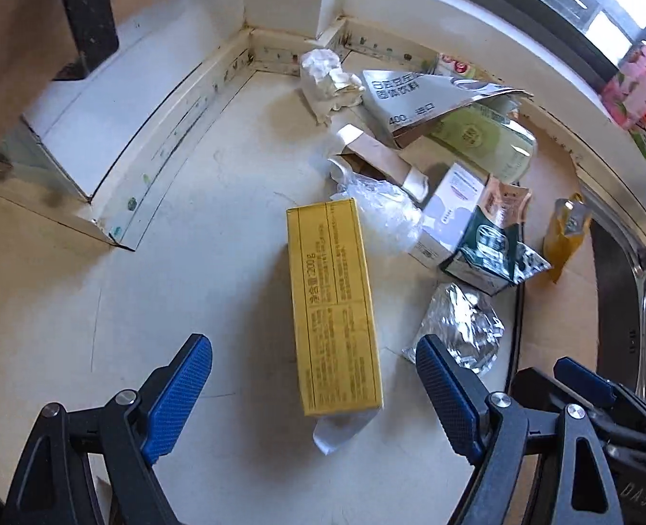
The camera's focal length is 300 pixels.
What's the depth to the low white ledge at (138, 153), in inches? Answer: Depth: 7.3 in.
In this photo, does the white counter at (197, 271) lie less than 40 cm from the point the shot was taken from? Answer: yes
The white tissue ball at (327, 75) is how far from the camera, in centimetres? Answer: I'd estimate 22.0 cm.
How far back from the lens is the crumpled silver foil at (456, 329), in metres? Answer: 0.184 m.
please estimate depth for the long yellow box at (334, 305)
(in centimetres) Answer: Roughly 14.6 cm.
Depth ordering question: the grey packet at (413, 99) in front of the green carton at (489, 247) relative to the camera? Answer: no
